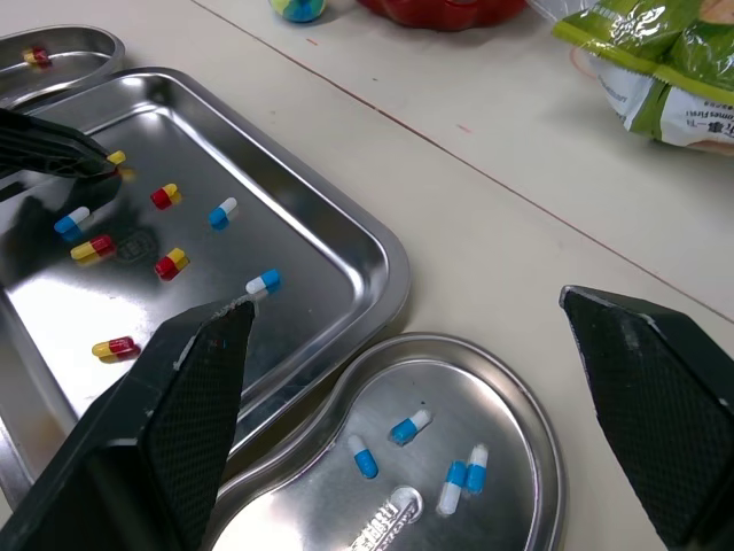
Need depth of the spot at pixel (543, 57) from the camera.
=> Close to 40.3 cm.
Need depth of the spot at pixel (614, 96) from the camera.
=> Close to 29.8 cm.
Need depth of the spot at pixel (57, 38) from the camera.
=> Close to 39.6 cm.
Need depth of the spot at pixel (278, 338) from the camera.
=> Close to 23.8 cm.
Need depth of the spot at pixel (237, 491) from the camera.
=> Close to 18.5 cm.
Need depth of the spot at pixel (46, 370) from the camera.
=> Close to 22.4 cm.
